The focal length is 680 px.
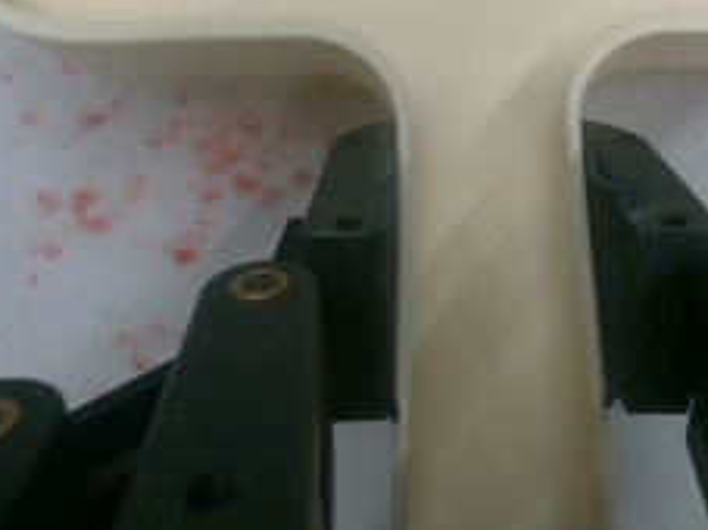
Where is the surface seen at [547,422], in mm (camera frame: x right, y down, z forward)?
(29, 23, 99)

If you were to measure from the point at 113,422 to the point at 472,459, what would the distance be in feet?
0.171

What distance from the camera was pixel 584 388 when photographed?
0.093 m

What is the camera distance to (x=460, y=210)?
4.11 inches

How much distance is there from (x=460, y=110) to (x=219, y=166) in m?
0.046

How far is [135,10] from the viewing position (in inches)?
4.48

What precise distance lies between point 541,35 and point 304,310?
0.067 m

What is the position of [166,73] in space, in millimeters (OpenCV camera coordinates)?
(-29, -30, 108)

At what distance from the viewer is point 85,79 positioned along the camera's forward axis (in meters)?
0.131

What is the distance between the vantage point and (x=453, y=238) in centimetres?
10.4

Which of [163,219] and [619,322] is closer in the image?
[619,322]

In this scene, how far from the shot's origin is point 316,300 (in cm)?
7.1

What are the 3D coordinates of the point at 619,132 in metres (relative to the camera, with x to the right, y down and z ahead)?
(0.040, -0.020, 0.096)

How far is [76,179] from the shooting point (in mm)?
131

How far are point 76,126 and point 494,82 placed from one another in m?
0.078

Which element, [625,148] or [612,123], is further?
[612,123]

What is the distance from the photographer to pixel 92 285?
5.13 inches

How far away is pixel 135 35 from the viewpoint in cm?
9.5

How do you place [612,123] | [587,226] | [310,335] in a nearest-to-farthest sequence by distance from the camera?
[310,335] → [587,226] → [612,123]

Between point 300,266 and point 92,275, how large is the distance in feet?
0.226

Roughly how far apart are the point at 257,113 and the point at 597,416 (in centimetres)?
7.9

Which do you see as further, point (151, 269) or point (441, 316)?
point (151, 269)

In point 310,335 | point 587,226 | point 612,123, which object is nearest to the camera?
point 310,335
